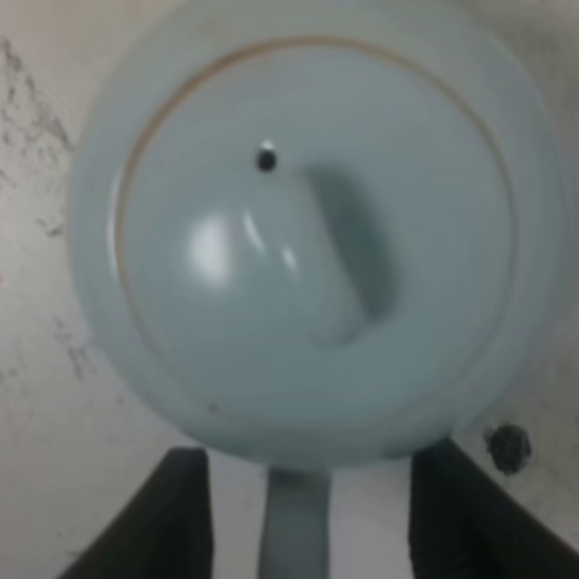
> Move the end effector until it points at the handle seen at 290,220 — how far in each direction, sideways and vertical, in inches?
0.1 inches left and 2.0 inches up
